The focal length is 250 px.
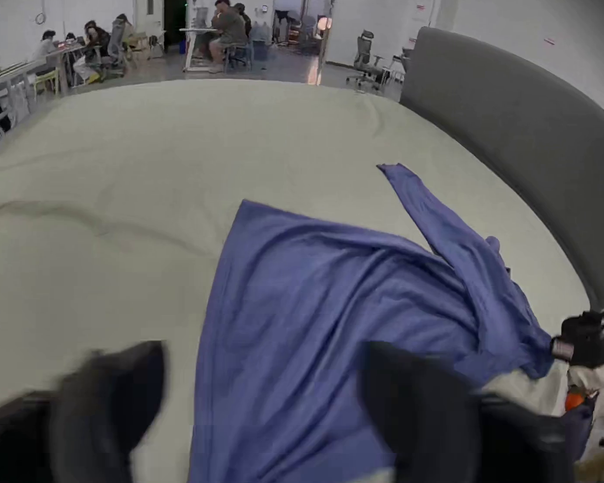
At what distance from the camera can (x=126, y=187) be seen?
34.2 cm

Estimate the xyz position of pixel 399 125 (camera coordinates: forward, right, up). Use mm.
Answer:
(874, 402, 445)

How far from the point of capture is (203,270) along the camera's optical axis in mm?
279

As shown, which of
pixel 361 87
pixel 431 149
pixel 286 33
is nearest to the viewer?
pixel 431 149

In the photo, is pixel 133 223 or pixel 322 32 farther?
pixel 322 32

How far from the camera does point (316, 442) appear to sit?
0.180m

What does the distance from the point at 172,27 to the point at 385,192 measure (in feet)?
22.861

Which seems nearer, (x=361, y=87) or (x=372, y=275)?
(x=372, y=275)

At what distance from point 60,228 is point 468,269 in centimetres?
64.9

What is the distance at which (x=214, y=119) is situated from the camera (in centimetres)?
58.5

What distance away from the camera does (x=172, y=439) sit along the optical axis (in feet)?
0.501

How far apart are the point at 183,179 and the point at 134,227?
0.438 ft

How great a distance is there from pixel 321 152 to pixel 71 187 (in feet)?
1.755

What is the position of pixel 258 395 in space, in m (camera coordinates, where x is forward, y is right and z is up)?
(0.201, -0.035, -0.144)

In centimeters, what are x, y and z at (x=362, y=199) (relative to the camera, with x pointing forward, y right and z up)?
(44.9, 11.2, 7.6)

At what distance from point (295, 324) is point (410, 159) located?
59.8cm

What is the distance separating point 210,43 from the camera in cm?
272.0

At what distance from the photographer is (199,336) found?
0.744 ft

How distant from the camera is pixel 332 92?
1.066 m

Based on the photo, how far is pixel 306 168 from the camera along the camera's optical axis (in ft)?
1.592

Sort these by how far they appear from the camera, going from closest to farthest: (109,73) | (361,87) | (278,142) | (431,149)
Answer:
(278,142), (431,149), (109,73), (361,87)

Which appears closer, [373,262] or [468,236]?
[373,262]

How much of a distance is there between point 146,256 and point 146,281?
0.037m
